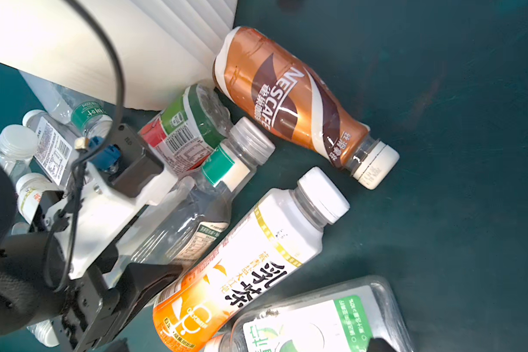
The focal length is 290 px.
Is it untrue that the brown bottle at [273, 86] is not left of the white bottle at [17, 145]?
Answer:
No
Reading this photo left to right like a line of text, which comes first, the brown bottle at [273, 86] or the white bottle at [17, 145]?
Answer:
The white bottle
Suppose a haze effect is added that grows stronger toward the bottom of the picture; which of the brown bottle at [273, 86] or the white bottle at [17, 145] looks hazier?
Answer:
The white bottle
